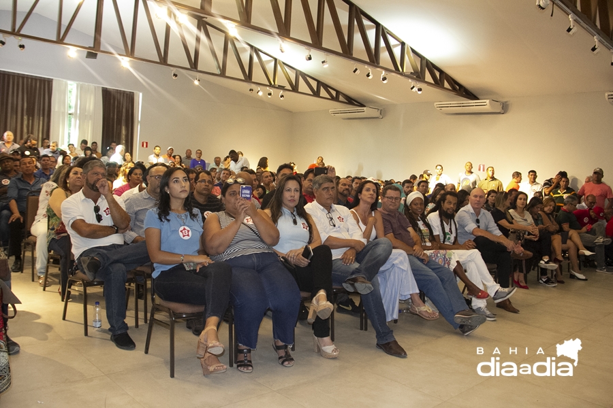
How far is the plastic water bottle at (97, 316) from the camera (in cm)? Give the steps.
Opposite edges: (97, 301), (97, 328)
Real span ~ 18.8 cm
Apparent span = 328 - 301 = 27 px
Focal length ~ 510 px
Distance from the camera = focal length * real span / apparent span = 510 * 18.8 / 27 = 355.1 cm
